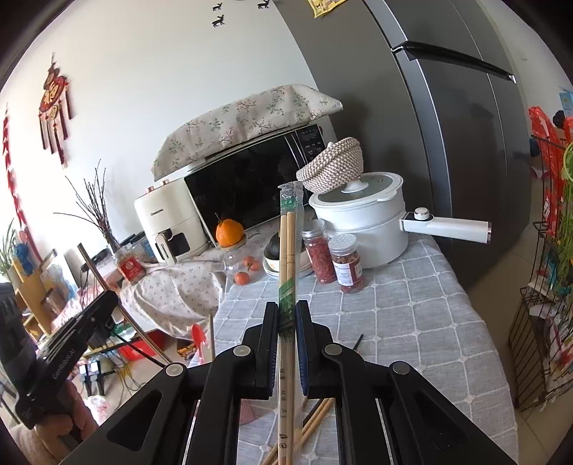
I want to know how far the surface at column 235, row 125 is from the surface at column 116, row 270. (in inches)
35.0 in.

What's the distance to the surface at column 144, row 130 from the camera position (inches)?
28.8 in.

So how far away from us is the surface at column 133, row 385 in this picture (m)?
0.748 m.

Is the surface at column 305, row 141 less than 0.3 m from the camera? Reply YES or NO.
NO.

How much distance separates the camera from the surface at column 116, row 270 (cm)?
84.9 cm.

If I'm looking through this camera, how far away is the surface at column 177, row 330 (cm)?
73.7 cm.

